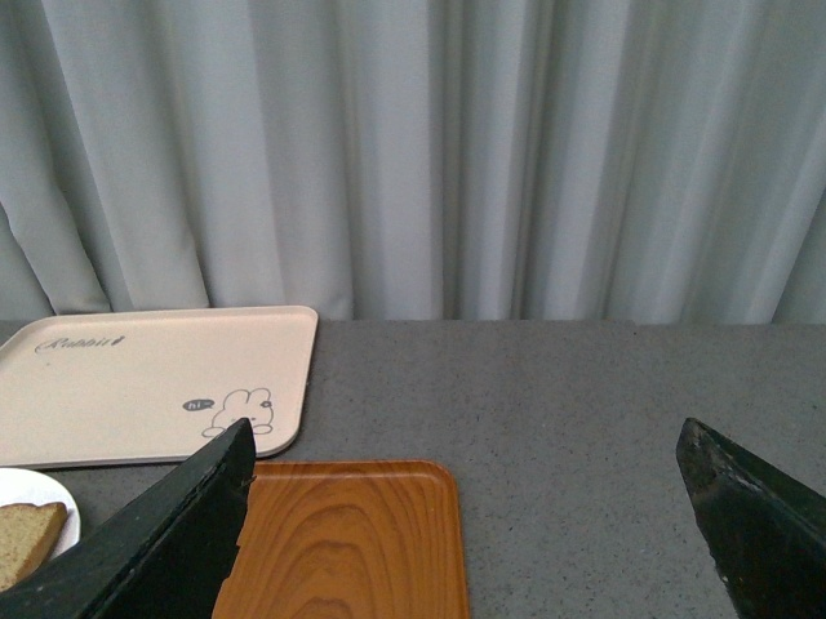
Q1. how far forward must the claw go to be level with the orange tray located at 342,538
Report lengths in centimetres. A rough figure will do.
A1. 18 centimetres.

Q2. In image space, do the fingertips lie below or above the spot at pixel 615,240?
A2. Below.

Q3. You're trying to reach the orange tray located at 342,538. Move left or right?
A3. Left.

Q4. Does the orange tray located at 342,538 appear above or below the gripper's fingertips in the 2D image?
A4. Below.

